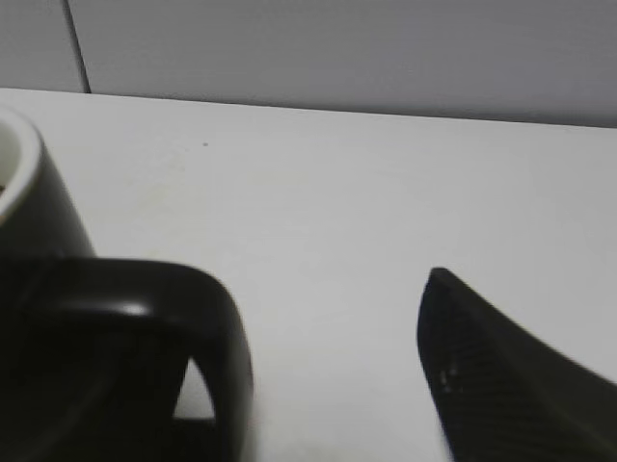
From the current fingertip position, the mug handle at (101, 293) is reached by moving 3 cm to the left, 3 cm up and 4 cm back.
